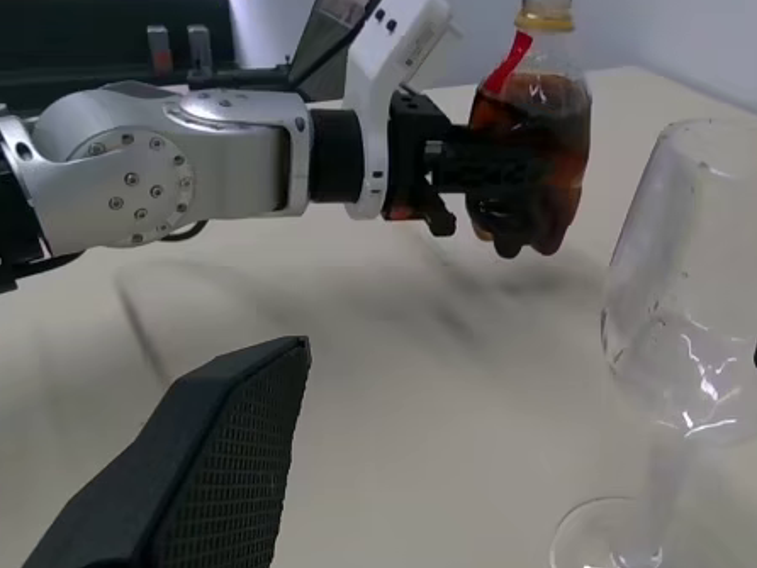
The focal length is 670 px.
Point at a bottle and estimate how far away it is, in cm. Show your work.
Location: (532, 102)
Edges: (470, 122), (589, 127)
Apparent span = √((589 - 470)² + (127 - 122)²) = 119 px
Physical span ≈ 7.0 cm
Distance = focal length · physical span / apparent span = 670 · 7.0 / 119 = 39.4 cm
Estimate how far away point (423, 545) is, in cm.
28.1
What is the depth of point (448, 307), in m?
0.43
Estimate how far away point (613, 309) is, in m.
0.21
